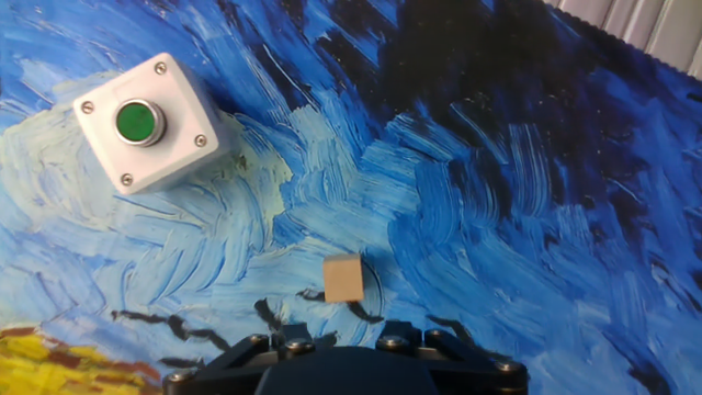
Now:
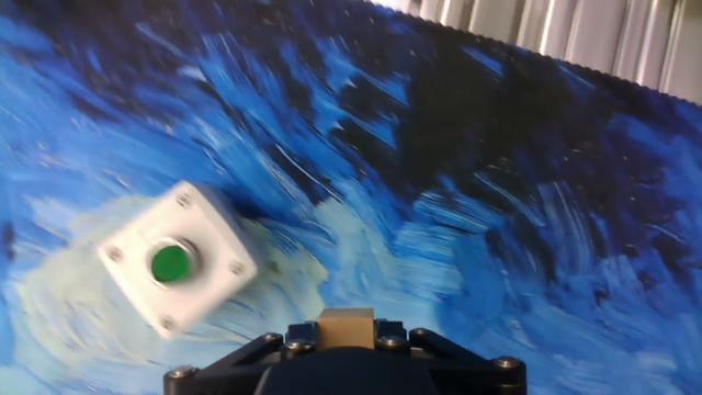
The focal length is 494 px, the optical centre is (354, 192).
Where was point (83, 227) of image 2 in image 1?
[67, 93]
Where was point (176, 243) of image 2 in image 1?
[145, 103]
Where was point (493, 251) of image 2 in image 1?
[454, 181]
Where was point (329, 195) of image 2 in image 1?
[306, 102]
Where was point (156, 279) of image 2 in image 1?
[120, 134]
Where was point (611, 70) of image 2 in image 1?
[602, 24]
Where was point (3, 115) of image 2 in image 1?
out of view
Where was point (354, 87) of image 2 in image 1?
[348, 0]
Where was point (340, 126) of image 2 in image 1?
[328, 37]
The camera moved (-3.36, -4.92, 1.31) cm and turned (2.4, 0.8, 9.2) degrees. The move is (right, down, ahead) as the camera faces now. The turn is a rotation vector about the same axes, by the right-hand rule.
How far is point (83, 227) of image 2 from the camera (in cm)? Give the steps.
Same point in image 1: (67, 93)
Lens distortion: small
Without the rotation = (67, 93) rotated by (-2.4, -0.8, -9.2) degrees = (49, 161)
Shift in y = 161 − 227 = -66 px
Pixels from centre = 161 − 192 = -31 px
Depth = (focal length × move down − pixels from centre × move ahead) ÷ shift = (494 × (-4.92) − (-31) × 1.31) ÷ (-66) = (-2430.48 − (-40.61)) ÷ (-66) = -2389.87 ÷ (-66) = 36.2 cm
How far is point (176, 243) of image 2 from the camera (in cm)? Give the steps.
Same point in image 1: (145, 103)
Lens distortion: small
Without the rotation = (145, 103) rotated by (-2.4, -0.8, -9.2) degrees = (128, 159)
Shift in y = 159 − 243 = -84 px
Pixels from centre = 159 − 192 = -33 px
Depth = (focal length × move down − pixels from centre × move ahead) ÷ shift = (494 × (-4.92) − (-33) × 1.31) ÷ (-84) = (-2430.48 − (-43.23)) ÷ (-84) = -2387.25 ÷ (-84) = 28.4 cm
